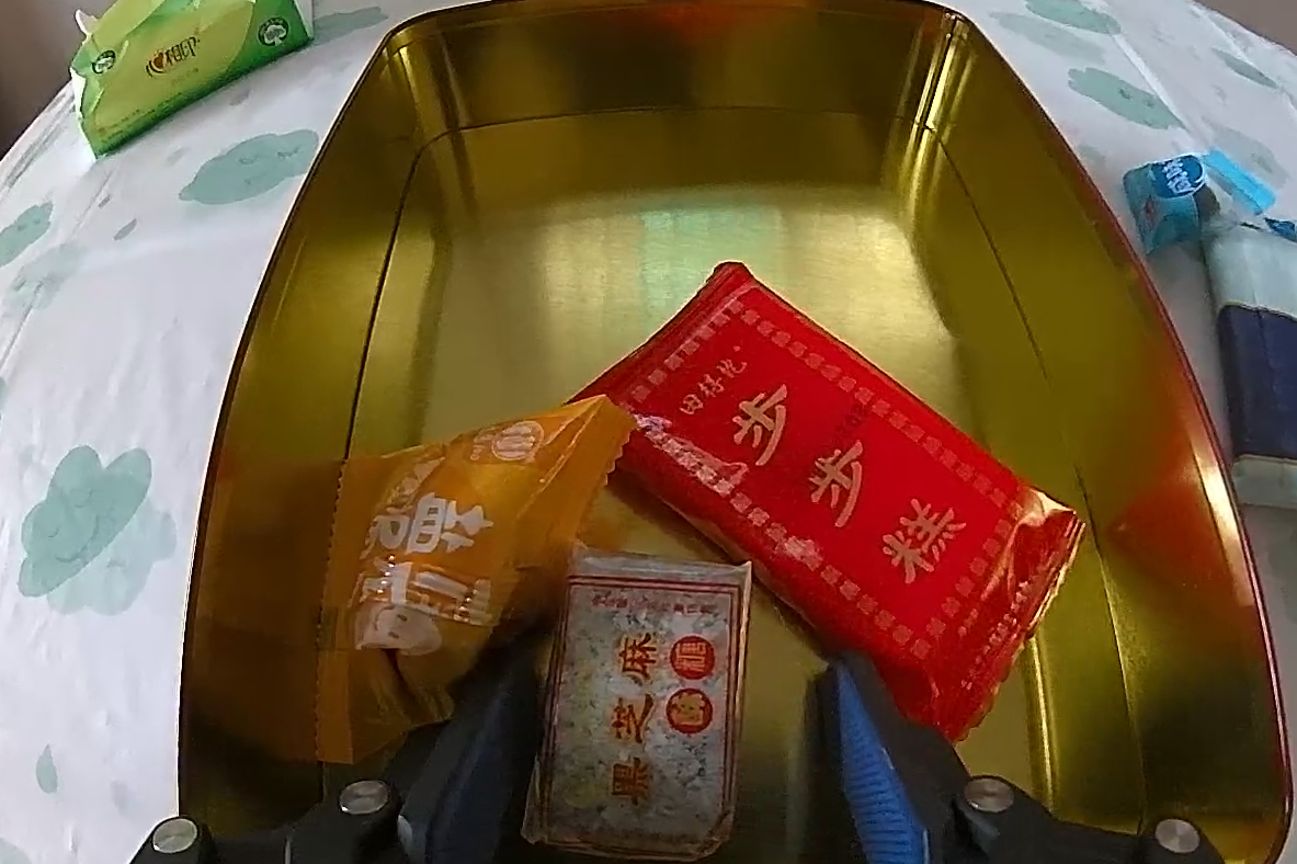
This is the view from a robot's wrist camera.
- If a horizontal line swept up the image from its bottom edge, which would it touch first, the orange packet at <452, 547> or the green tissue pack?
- the orange packet
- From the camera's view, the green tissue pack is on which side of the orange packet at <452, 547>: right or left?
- left
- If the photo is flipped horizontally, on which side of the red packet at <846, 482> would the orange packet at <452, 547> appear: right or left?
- right
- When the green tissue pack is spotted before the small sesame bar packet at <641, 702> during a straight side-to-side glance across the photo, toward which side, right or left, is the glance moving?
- right
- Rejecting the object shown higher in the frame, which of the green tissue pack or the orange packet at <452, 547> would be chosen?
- the orange packet
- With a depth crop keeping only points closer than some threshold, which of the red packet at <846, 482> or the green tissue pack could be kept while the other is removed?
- the red packet
